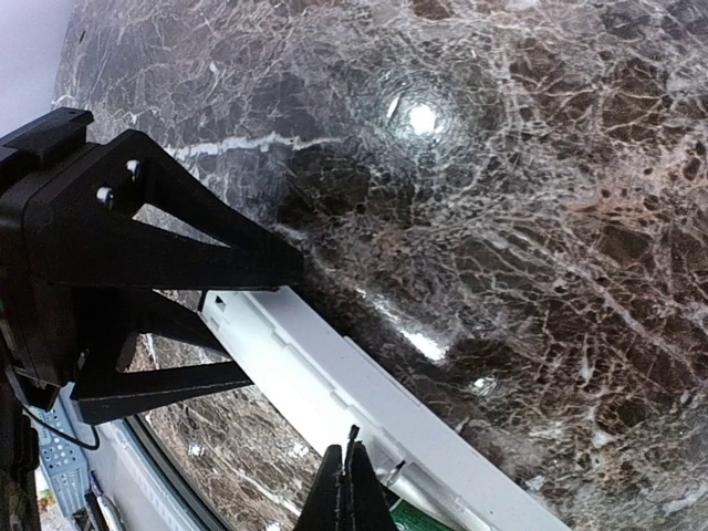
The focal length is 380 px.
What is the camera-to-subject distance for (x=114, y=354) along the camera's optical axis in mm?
118

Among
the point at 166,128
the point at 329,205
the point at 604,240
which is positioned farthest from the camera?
the point at 166,128

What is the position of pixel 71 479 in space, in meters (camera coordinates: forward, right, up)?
(0.482, -0.487, -0.381)

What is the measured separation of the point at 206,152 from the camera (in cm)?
16.3

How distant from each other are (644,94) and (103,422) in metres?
0.194

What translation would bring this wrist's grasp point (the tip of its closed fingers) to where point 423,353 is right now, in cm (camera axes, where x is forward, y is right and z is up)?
(1.7, 2.4, 2.6)

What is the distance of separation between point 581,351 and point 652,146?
0.054 m

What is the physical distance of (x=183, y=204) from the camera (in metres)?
0.117

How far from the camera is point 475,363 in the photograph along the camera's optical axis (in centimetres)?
10.1

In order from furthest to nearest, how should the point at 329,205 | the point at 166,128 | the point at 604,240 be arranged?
the point at 166,128 → the point at 329,205 → the point at 604,240

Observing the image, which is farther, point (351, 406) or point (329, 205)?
point (329, 205)

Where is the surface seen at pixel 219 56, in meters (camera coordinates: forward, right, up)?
(0.152, -0.058, 0.098)

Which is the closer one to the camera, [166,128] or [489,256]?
[489,256]

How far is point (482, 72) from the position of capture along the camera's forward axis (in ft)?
0.291

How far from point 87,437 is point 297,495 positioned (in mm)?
479

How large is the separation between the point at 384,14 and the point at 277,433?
0.558ft

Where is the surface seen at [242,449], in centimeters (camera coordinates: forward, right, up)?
(17.7, -5.2, -9.5)

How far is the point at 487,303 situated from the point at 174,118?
0.178 meters

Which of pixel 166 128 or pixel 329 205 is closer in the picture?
pixel 329 205

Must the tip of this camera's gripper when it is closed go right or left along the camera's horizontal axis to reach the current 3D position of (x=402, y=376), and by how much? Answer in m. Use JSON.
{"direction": "right", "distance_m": 0.018}

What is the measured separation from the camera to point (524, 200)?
0.088 metres

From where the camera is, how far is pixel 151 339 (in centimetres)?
22.4

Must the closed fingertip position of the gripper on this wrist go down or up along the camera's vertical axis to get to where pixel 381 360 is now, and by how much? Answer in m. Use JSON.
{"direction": "up", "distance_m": 0.022}

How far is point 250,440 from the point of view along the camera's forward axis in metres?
0.171

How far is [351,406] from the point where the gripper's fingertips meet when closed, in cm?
1.5

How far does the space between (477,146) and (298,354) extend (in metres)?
0.078

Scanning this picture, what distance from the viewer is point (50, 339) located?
0.088 m
